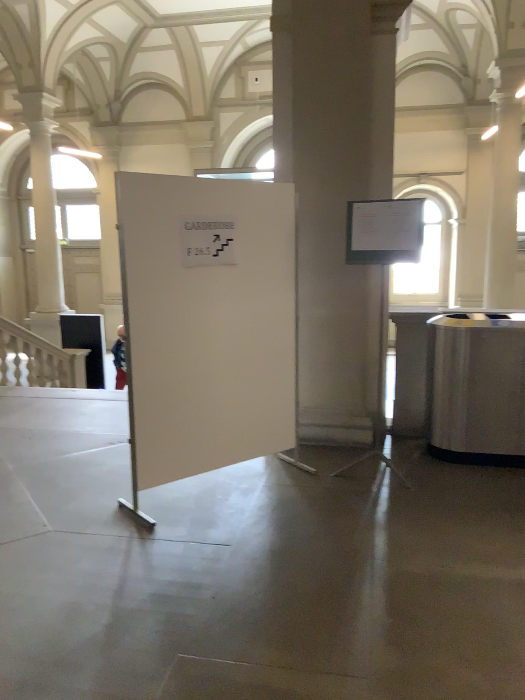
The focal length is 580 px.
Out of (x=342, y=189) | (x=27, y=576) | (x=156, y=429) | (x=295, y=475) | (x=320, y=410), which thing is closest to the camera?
(x=27, y=576)

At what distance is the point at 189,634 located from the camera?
2.34m

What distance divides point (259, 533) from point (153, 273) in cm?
155

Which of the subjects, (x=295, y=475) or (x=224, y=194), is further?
(x=295, y=475)

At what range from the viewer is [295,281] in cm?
447

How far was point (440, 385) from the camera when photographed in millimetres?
4133

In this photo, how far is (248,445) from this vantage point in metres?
3.87

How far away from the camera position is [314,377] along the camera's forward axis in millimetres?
4574

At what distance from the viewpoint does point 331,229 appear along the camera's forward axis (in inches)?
171

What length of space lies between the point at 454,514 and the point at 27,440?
3.25 meters

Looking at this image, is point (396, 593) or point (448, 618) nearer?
point (448, 618)

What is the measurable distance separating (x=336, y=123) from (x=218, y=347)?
1900 mm

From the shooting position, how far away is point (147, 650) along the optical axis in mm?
2248

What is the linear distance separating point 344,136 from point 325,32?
2.37ft

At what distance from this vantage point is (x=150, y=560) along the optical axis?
2.89 metres

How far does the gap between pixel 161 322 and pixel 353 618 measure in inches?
72.4

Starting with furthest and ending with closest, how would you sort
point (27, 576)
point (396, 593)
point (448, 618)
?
point (27, 576)
point (396, 593)
point (448, 618)

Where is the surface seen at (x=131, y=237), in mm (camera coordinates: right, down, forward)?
(-740, -615, 3264)

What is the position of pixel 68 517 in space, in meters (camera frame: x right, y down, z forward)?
(-1.13, 0.98, 3.37)

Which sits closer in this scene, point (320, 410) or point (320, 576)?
point (320, 576)

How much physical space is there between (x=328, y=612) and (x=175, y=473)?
1.42 metres

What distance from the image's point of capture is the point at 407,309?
16.3ft

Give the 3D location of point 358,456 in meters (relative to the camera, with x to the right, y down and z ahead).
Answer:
(0.70, 0.80, 4.30)
